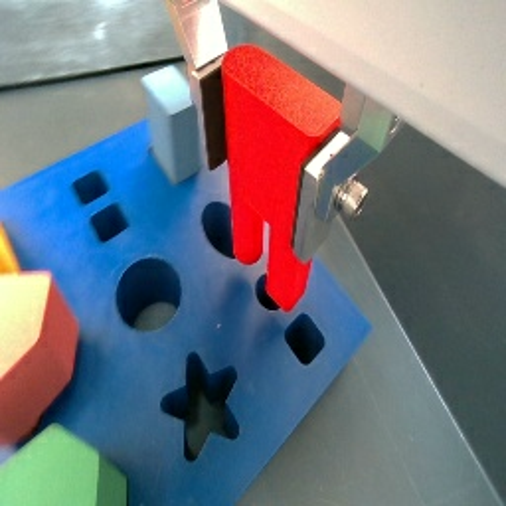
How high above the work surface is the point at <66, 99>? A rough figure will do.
0.00m.
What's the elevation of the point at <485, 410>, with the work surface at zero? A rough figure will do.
0.02m.
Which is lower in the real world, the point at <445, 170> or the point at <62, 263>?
The point at <62, 263>.
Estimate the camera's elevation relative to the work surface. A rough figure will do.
0.23m.
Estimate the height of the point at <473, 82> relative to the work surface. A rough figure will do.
0.21m.
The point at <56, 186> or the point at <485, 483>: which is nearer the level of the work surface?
The point at <485, 483>.
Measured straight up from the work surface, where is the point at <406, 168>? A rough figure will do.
0.07m.
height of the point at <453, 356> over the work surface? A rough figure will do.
0.02m.
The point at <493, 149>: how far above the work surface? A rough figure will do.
0.20m.
